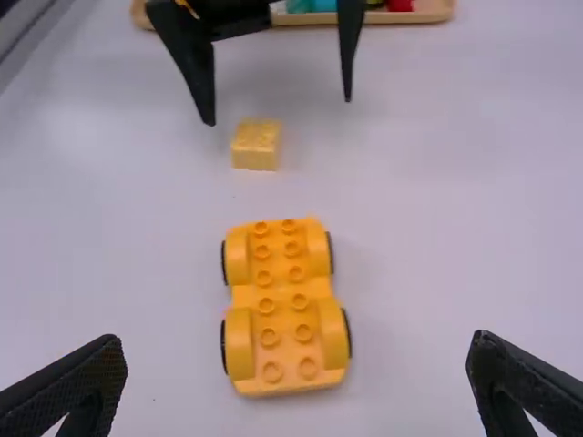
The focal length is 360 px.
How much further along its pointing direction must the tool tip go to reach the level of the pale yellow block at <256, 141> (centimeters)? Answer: 19.1 cm
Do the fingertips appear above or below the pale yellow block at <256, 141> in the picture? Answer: below
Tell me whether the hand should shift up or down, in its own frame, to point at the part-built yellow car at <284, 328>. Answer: down
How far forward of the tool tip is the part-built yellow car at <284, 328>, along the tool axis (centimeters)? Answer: 6.3 cm
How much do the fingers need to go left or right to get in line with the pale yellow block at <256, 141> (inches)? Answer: 1.1 in to the left
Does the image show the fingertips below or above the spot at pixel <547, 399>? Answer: above
